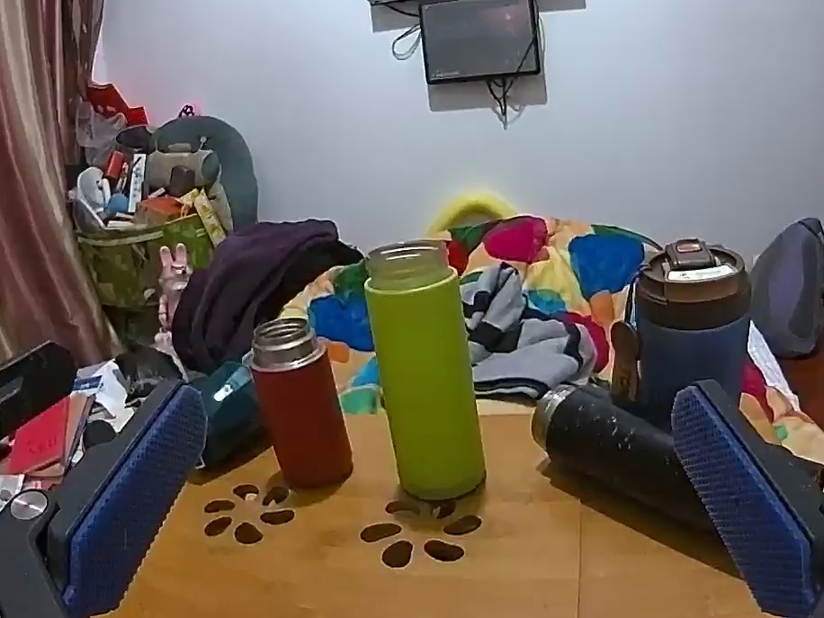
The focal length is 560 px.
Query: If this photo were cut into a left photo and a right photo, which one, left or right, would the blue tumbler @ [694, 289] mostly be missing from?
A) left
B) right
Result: A
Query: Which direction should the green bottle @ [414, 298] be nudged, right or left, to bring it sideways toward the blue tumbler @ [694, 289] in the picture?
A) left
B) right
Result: B
